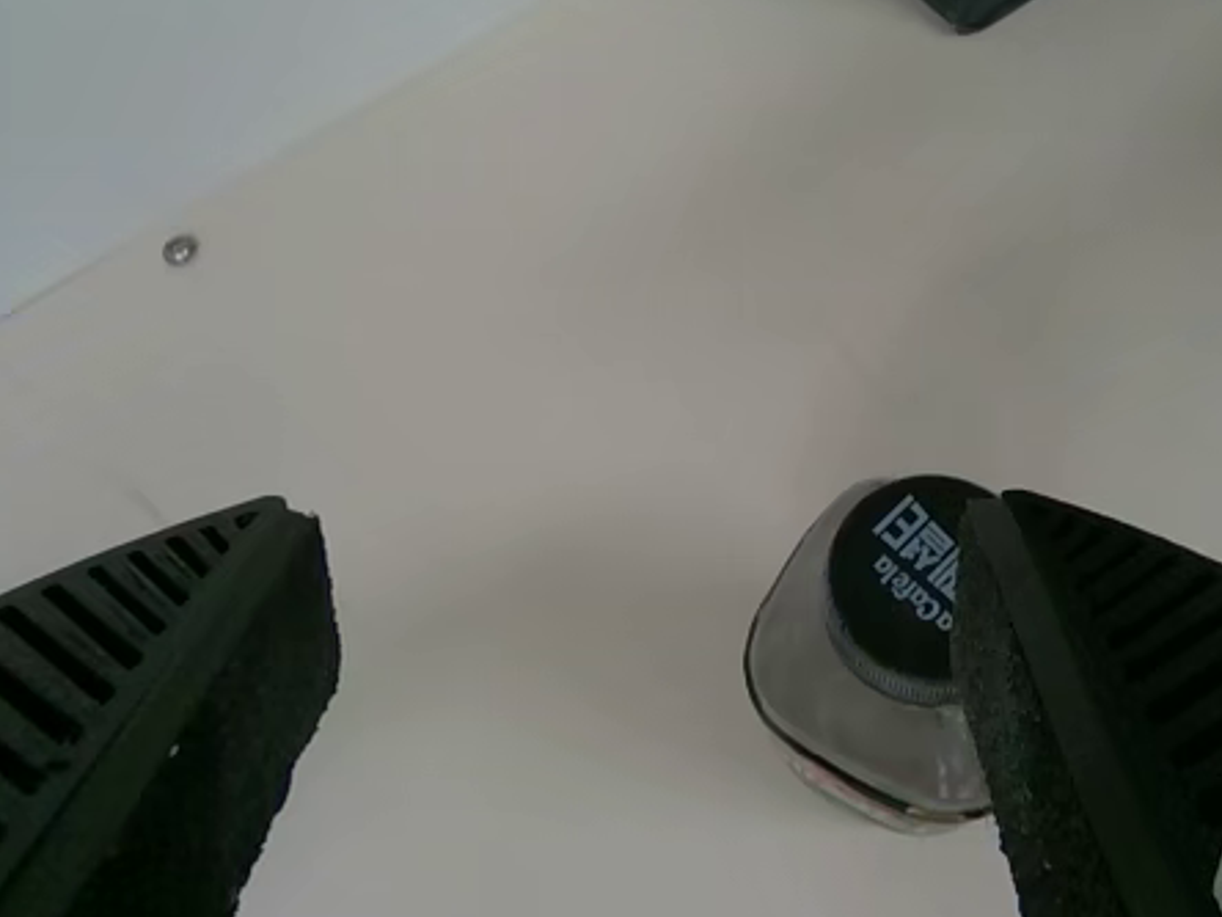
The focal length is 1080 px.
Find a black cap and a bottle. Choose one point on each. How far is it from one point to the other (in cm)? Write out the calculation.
Black cap: at (895, 549), depth ≈ 19.0 cm
Bottle: at (854, 687), depth ≈ 19.2 cm
Difference across the image ≈ 2.6 cm
Depth difference = 19.2 - 19.0 = 0.2 cm
Distance = sqrt(difference across the image^2 + depth difference^2) = sqrt(2.6^2 + 0.2^2) = 2.6 cm
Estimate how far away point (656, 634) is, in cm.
35.7
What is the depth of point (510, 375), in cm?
40.2
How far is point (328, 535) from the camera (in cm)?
38.4
